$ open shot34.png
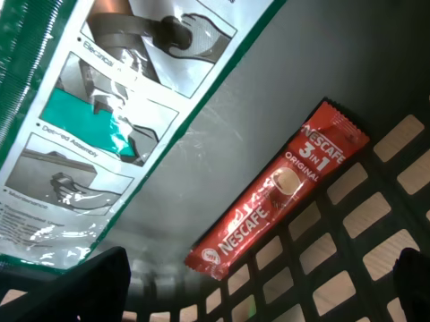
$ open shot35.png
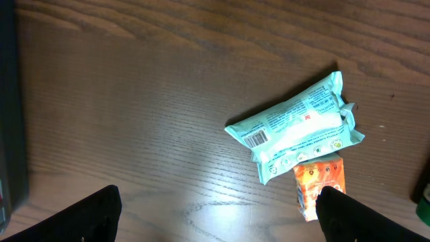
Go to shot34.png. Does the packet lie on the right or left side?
right

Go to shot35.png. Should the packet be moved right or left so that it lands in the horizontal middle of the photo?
left

